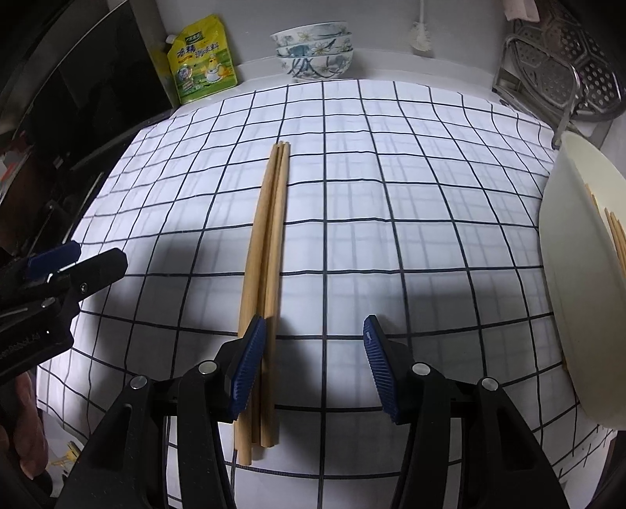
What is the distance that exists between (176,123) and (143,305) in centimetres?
29.0

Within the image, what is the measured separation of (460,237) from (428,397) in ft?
0.41

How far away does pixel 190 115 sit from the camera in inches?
10.75

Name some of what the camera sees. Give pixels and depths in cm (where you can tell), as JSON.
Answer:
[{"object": "cream basin", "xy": [567, 243]}, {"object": "checked cloth", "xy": [391, 188], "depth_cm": 17.2}]

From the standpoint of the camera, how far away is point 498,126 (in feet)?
0.70

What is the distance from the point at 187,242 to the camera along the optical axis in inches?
6.62

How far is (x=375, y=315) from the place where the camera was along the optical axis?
4.60 inches

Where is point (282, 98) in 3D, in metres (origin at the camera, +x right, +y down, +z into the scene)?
(-0.041, -0.219, 0.255)

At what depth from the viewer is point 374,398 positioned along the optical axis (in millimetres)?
107

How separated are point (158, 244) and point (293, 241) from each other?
118 millimetres

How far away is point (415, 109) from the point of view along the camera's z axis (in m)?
0.23

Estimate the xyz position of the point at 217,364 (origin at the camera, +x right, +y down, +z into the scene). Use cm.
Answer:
(-3.5, 3.5, 7.6)

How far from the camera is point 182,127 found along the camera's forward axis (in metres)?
0.27

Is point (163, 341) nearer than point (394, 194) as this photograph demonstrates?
Yes

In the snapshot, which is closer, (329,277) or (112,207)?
(329,277)

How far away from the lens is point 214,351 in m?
0.13

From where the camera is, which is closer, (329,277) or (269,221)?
(329,277)

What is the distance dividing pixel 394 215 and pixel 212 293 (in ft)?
0.44
